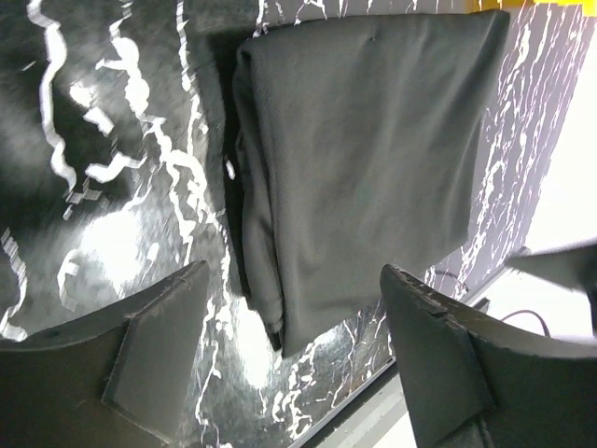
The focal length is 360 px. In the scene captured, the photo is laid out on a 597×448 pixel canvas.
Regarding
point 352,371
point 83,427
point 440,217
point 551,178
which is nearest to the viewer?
point 83,427

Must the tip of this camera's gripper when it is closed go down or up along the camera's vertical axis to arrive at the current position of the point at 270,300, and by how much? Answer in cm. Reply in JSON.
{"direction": "down", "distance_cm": 2.7}

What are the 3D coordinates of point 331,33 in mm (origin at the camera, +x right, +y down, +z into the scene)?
(17, -105, 195)

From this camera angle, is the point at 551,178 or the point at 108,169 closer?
the point at 108,169

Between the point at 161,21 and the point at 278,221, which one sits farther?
the point at 278,221

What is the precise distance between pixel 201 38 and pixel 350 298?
205mm

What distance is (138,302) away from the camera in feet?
0.323

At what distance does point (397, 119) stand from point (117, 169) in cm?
17.7

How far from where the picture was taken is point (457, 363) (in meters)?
0.084

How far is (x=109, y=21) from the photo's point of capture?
0.140 meters

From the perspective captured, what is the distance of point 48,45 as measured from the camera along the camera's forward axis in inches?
5.12

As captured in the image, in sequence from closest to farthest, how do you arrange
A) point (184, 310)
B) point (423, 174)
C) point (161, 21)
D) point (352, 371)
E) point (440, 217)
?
point (184, 310)
point (161, 21)
point (423, 174)
point (440, 217)
point (352, 371)

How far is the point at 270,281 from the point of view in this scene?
226 millimetres

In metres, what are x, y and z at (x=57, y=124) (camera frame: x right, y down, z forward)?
(-0.094, -0.040, 0.140)

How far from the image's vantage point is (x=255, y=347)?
0.880 feet

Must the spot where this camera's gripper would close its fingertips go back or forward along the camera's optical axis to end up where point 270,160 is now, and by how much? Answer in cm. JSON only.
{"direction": "forward", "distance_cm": 3.1}

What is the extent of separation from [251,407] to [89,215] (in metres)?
0.207

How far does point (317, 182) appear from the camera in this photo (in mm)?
215

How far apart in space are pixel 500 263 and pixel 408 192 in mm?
463

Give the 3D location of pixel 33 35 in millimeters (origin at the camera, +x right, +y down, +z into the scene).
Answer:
(-94, -67, 126)

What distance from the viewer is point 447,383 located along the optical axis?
89 millimetres

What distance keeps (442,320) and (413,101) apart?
0.199 meters

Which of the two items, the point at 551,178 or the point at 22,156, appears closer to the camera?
the point at 22,156

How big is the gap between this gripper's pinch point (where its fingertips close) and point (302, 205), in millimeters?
68

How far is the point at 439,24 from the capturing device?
24.7 cm

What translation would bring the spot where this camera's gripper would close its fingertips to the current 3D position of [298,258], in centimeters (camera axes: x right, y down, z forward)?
(0.1, 0.0, 7.6)

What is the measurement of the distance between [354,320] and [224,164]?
22.3 cm
